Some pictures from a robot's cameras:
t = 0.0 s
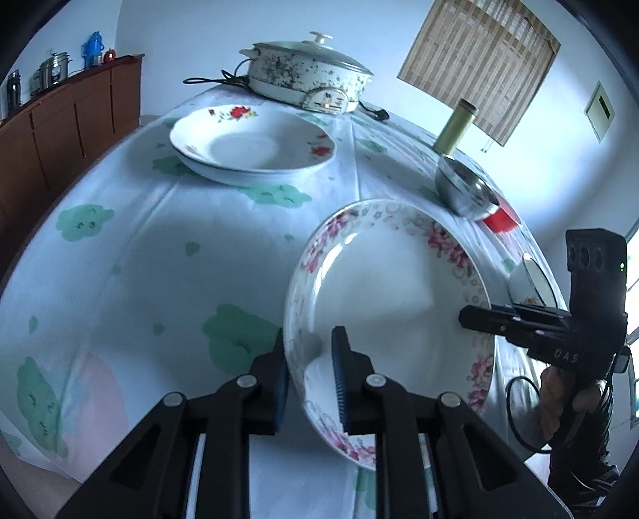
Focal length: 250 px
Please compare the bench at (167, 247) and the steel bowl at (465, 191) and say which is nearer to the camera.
the bench
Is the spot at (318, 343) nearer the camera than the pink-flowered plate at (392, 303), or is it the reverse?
the spot at (318, 343)
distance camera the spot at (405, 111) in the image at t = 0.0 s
153.8 cm
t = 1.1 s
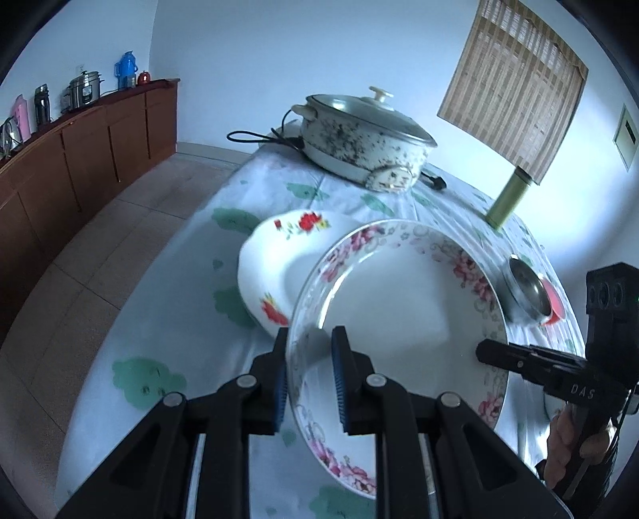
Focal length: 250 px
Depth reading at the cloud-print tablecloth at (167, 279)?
21.2 cm
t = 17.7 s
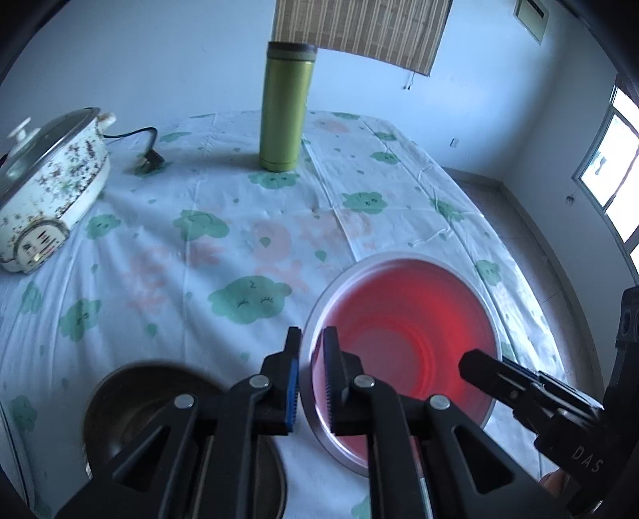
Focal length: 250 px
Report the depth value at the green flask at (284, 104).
24.6 cm
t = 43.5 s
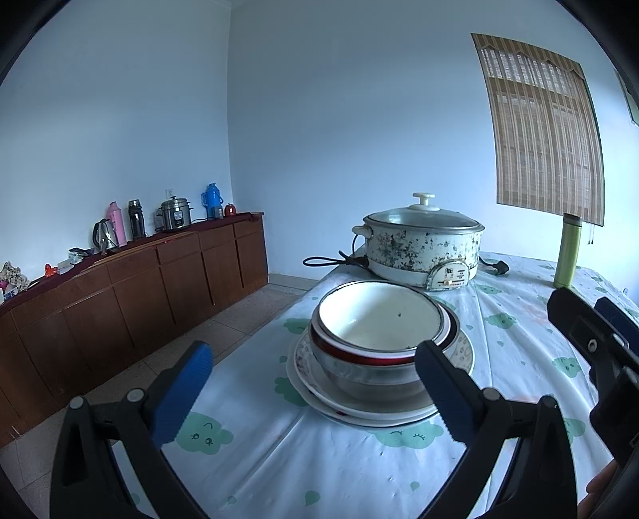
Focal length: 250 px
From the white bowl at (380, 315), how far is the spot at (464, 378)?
16.9 cm
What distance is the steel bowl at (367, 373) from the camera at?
14.7 cm
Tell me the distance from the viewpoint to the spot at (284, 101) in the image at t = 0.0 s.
40.0 cm
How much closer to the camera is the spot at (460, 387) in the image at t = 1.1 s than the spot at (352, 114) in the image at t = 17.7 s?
39.1 cm
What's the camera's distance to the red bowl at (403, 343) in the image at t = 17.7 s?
14.8 cm
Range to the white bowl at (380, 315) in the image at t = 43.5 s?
24.0 cm
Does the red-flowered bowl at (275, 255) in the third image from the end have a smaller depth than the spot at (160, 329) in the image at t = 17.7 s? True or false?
false
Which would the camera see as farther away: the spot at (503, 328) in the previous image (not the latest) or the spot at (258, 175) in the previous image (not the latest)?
the spot at (258, 175) in the previous image (not the latest)
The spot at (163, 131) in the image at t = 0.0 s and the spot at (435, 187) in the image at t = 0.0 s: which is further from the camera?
the spot at (435, 187) in the image at t = 0.0 s
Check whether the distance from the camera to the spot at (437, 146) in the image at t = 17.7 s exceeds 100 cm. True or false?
true
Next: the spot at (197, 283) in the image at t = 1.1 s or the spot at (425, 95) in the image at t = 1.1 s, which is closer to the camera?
the spot at (197, 283) in the image at t = 1.1 s
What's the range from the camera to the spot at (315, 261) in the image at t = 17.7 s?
24.2 cm
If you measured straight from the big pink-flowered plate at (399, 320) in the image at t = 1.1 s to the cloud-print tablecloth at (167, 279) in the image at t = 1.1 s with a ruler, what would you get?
21.2 cm
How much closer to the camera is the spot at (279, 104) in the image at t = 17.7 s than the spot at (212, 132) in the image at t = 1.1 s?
157.2 cm
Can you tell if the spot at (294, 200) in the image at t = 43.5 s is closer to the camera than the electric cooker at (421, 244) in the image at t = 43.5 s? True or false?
false
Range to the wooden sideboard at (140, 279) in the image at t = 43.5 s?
139.9 cm
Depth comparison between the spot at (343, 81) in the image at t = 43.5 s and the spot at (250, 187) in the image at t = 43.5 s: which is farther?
the spot at (250, 187) in the image at t = 43.5 s
